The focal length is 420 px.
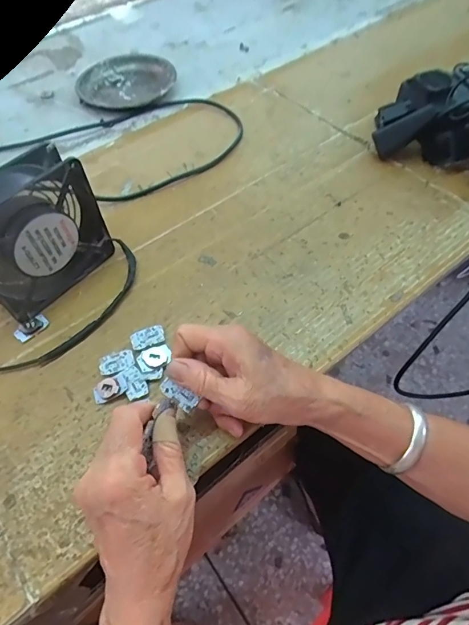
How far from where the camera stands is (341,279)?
1.364 feet

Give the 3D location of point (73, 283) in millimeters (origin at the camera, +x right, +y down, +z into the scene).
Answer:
(-162, -30, 421)

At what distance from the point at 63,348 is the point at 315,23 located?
0.743m

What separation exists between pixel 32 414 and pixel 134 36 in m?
0.677

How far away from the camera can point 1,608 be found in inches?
10.72

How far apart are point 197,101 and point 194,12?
0.315 m

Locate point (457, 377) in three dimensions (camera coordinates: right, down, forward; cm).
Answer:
(63.2, 18.5, 118.1)

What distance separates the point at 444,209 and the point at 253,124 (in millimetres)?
269

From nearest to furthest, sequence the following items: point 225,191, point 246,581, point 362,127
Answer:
point 225,191
point 362,127
point 246,581

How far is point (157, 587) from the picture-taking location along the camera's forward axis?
0.248m

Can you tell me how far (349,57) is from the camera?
2.170 ft

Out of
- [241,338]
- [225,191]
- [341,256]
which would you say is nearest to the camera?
[241,338]

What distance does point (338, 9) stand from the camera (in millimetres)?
782

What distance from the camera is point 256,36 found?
714 mm

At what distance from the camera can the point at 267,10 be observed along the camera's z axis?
0.781 meters

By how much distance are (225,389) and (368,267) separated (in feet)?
0.719

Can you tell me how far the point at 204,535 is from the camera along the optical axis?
96.4cm

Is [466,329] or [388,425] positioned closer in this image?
[388,425]

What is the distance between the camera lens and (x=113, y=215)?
47.1 cm

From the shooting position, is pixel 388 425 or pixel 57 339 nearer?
pixel 388 425

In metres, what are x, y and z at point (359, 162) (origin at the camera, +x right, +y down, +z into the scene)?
(0.155, -0.186, 0.517)

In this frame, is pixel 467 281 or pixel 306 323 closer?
pixel 306 323

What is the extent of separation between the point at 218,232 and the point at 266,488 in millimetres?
754
